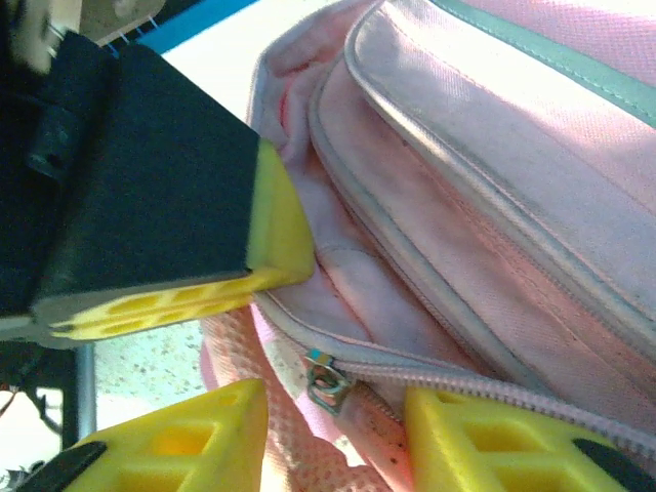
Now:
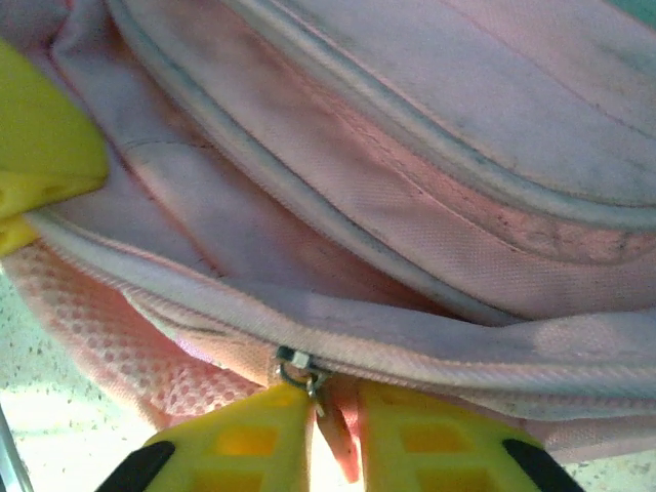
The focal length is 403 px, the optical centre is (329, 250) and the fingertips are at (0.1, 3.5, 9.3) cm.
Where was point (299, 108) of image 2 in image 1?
[467, 243]
